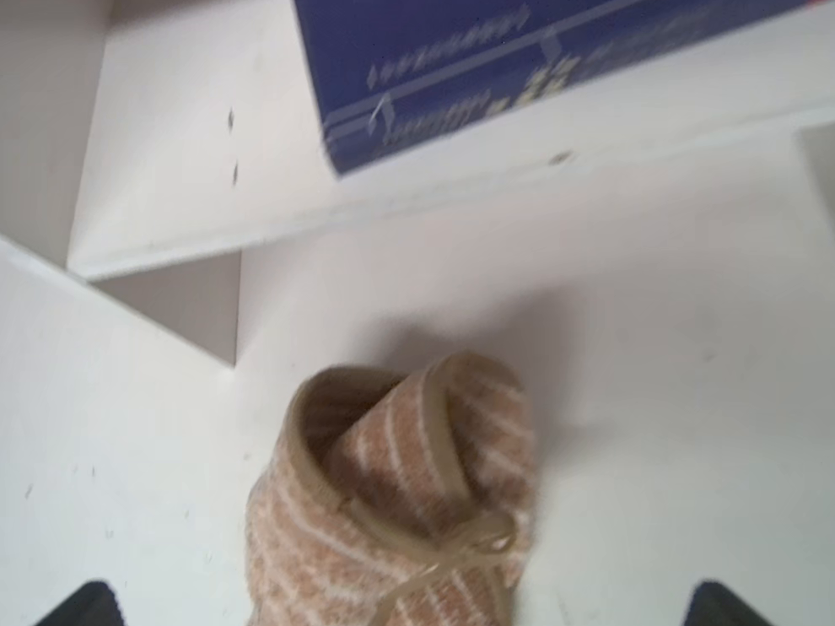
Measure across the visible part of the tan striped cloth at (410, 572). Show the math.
Real size ≈ 11.2 cm
Edges: (247, 562), (517, 579)
Size in pixels = √((517 − 247)² + (579 − 562)²) = 271 px
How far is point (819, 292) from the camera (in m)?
0.26
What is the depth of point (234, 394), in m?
0.32
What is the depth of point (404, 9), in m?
0.18
